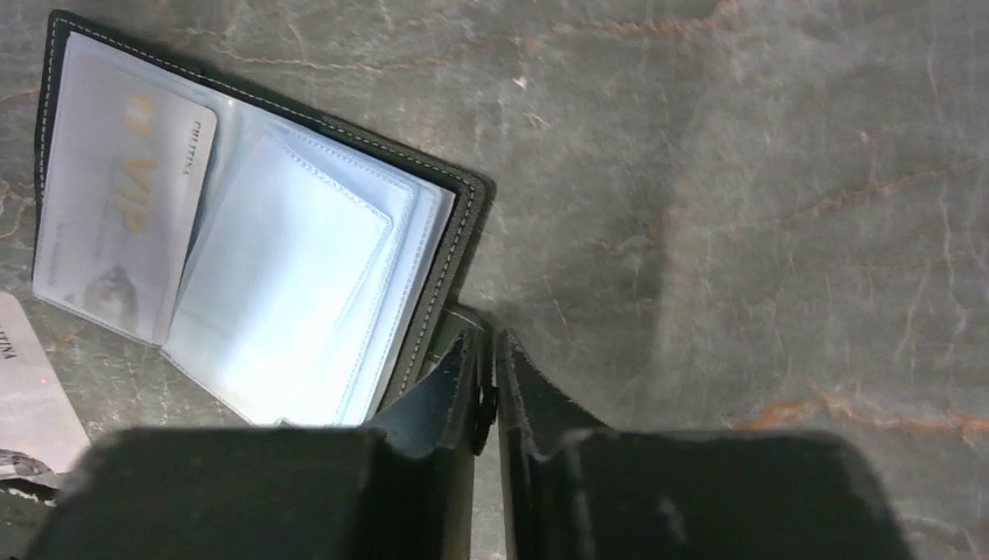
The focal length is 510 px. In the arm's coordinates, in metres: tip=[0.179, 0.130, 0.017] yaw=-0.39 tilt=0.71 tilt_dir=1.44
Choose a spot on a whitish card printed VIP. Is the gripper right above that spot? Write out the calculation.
Whitish card printed VIP: at (132, 137)
Spot straight below the gripper: (496, 324)
Gap right in the image ≈ -0.123 m
Gap up in the image ≈ 0.061 m
Image right, in the arm's axes = (cos(yaw), sin(yaw)) = (cos(-0.39), sin(-0.39)) = (0.925, -0.380)
Image up, in the arm's axes = (-sin(yaw), cos(yaw)) = (0.380, 0.925)
Move = gap right × image right + gap up × image up = -0.123 × (0.925, -0.380) + 0.061 × (0.380, 0.925) = (-0.091, 0.103) m
Target = tip + move = (0.179, 0.130) + (-0.091, 0.103) = (0.088, 0.233) m
Distance to move = √((-0.091)² + 0.103²) = 0.137 m
Lined up (within 0.02 m)? 0.137 ≥ 0.02, so no
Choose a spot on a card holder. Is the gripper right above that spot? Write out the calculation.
Card holder: at (266, 250)
Spot straight below the gripper: (496, 324)
Gap right in the image ≈ -0.077 m
Gap up in the image ≈ 0.024 m
Image right, in the arm's axes = (cos(yaw), sin(yaw)) = (cos(-0.39), sin(-0.39)) = (0.925, -0.380)
Image up, in the arm's axes = (-sin(yaw), cos(yaw)) = (0.380, 0.925)
Move = gap right × image right + gap up × image up = -0.077 × (0.925, -0.380) + 0.024 × (0.380, 0.925) = (-0.062, 0.051) m
Target = tip + move = (0.179, 0.130) + (-0.062, 0.051) = (0.117, 0.181) m
Distance to move = √((-0.062)² + 0.051²) = 0.080 m
Lined up (within 0.02 m)? 0.080 ≥ 0.02, so no
